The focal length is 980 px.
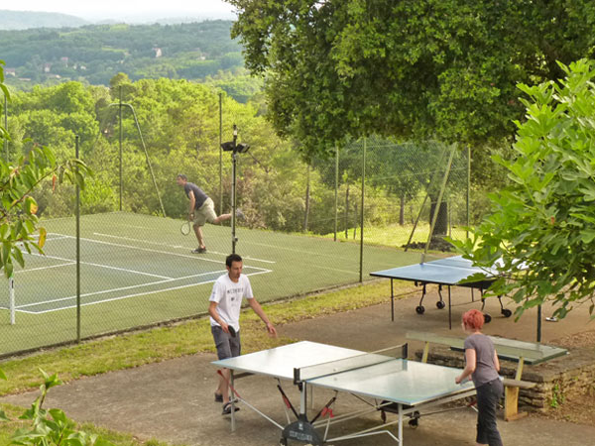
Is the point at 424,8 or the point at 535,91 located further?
the point at 424,8

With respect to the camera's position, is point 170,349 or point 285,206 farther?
point 285,206

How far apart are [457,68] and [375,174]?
53.1 feet

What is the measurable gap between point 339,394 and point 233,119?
60937mm

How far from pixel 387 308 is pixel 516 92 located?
5.94 meters

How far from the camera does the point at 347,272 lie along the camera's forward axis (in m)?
22.4

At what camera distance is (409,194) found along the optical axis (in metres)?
29.9

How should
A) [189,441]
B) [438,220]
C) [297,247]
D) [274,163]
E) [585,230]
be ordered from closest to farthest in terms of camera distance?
[585,230], [189,441], [297,247], [438,220], [274,163]

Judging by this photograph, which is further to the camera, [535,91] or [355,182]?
[355,182]

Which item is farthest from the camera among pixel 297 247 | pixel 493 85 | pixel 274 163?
pixel 274 163

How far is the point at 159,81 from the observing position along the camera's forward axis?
256 ft

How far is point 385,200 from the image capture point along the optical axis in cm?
3063

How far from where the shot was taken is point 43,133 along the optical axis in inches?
2525

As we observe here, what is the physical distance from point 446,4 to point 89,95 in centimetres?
6207

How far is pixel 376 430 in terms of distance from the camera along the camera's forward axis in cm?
1069

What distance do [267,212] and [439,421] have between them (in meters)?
31.8

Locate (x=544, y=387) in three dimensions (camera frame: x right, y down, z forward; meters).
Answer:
(2.90, 1.93, 11.50)

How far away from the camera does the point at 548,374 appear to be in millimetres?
11674

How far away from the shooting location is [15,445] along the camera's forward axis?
4052 mm

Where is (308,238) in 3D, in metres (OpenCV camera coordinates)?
(0.32, 0.44, 27.91)

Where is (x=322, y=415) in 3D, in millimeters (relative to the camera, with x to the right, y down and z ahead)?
(287, 2188, 11132)

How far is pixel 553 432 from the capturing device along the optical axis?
424 inches

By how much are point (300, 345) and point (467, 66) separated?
5.14 m
